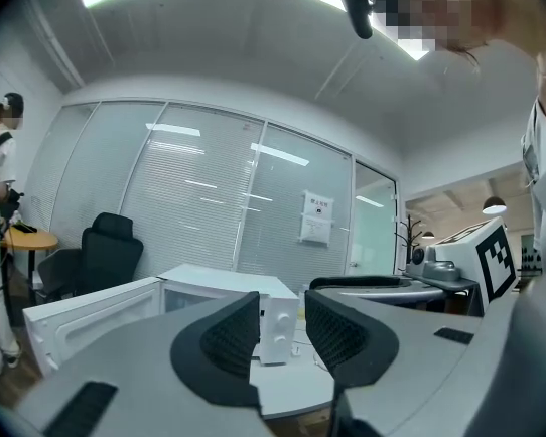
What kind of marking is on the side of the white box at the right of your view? A black-and-white square marker pattern
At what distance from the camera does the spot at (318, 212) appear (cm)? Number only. 138
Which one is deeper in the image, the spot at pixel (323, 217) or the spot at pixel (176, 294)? spot at pixel (323, 217)
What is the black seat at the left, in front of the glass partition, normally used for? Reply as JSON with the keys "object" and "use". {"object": "office chair", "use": "sitting on"}
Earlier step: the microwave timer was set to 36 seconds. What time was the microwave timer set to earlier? 36 seconds
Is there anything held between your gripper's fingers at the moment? No, nothing
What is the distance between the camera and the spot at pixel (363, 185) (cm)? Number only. 161
